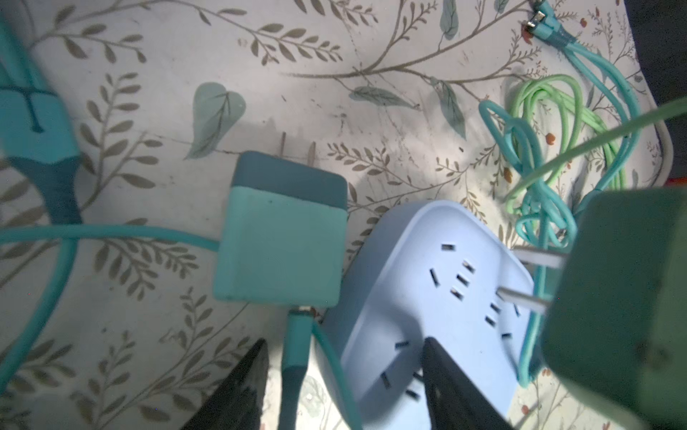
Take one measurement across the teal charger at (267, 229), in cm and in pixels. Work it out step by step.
Actual size ≈ 3.9 cm
Edge pixels: (224, 224), (344, 239)
Apparent size = √((344 − 224)² + (239 − 224)²) = 121 px
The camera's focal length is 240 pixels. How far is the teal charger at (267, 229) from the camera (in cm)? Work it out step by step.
Depth = focal length × actual size / apparent size = 240 × 3.9 / 121 = 7.7 cm
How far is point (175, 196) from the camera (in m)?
0.093
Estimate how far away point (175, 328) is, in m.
0.092
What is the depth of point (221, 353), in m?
0.098
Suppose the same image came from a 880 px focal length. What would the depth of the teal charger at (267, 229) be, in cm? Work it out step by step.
Depth = focal length × actual size / apparent size = 880 × 3.9 / 121 = 28.4 cm
